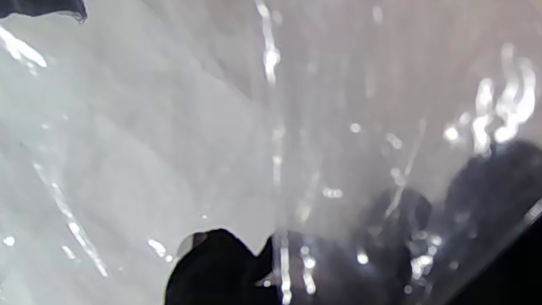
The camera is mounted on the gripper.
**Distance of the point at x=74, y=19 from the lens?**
48 centimetres

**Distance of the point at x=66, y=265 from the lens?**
49 centimetres

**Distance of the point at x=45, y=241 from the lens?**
49 centimetres

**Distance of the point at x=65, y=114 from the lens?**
48 centimetres

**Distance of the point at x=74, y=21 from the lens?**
48 centimetres

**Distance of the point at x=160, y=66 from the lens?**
47 centimetres

